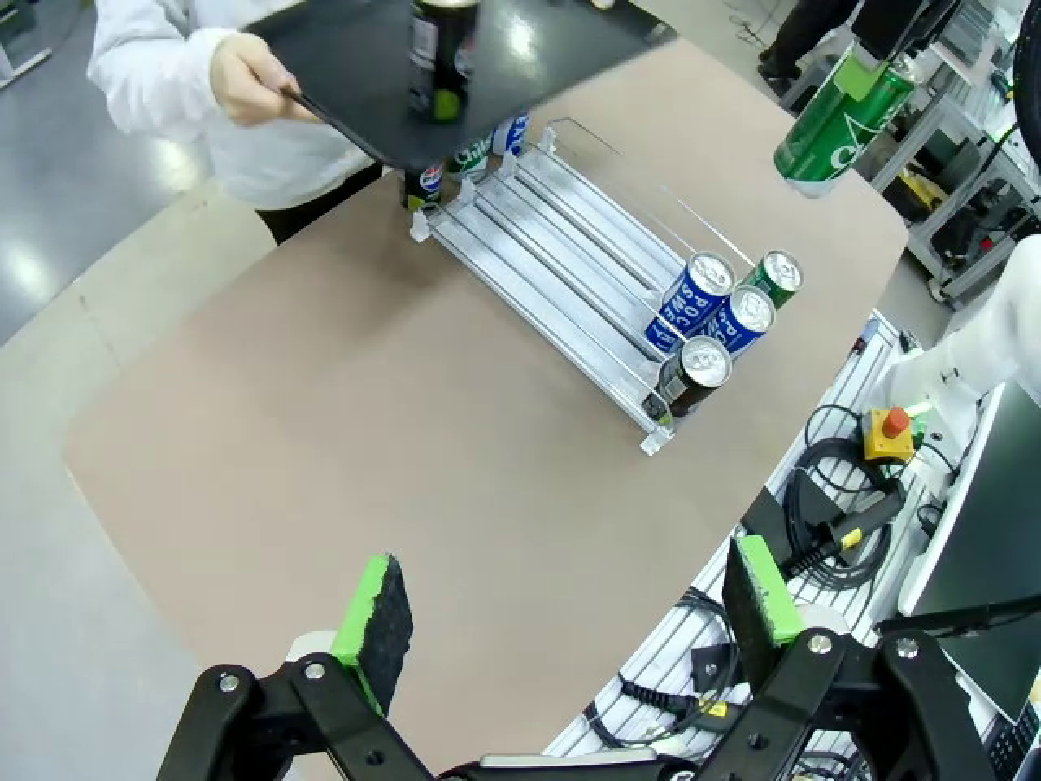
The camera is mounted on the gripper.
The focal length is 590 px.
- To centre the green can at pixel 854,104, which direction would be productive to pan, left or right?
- Right
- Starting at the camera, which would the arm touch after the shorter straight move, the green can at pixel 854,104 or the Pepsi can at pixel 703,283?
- The green can
